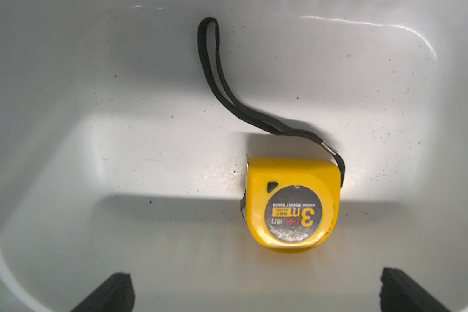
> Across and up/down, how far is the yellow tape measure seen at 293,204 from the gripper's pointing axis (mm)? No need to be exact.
23 right, then 21 down
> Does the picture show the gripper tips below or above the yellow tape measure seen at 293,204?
below
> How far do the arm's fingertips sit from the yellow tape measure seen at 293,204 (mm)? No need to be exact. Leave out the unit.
66
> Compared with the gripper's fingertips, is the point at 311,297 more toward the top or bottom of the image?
bottom
